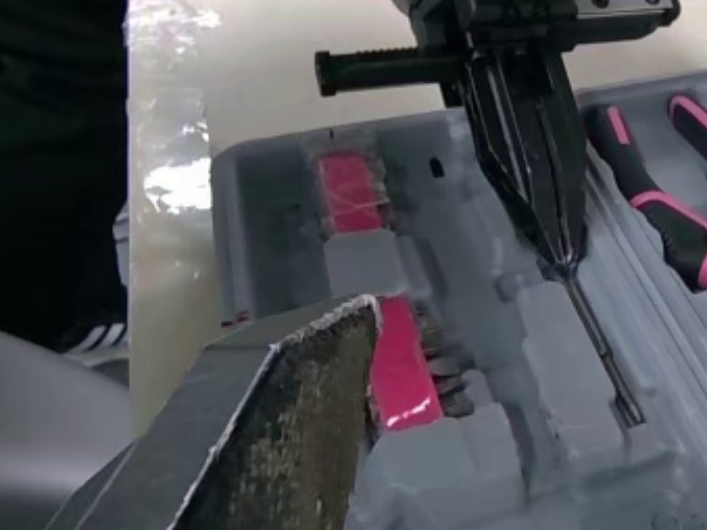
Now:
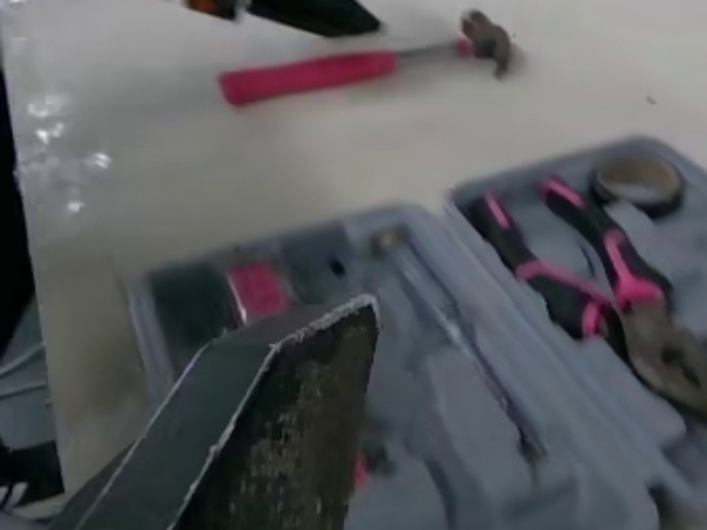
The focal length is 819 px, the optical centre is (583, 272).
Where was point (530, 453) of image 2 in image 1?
[625, 416]
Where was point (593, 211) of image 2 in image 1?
out of view
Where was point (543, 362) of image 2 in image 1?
[651, 309]
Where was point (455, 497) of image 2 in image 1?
[534, 453]
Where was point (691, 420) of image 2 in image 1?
out of view
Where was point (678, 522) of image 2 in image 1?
out of view
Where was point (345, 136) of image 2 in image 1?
hidden
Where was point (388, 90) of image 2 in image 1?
out of view
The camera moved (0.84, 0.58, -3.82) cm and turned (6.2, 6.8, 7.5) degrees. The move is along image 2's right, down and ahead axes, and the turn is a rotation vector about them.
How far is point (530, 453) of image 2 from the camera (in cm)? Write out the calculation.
Match in image 1: (625, 416)
Lens distortion: small
Corrected for the turn = (625, 416) rotated by (-6.2, -6.8, -7.5) degrees = (553, 509)
Parallax in y = 509 - 453 = 56 px
Pixels from centre = 509 - 272 = 237 px
Depth = (focal length × move down - pixels from centre × move ahead) / parallax = (819 × 0.58 - 237 × (-3.82)) / 56 = (475.02 - (-905.34)) / 56 = 1380.36 / 56 = 24.6 cm
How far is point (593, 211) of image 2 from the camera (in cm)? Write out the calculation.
Match in image 1: out of view, so can't triangulate
Depth by eye ≈ 35.3 cm
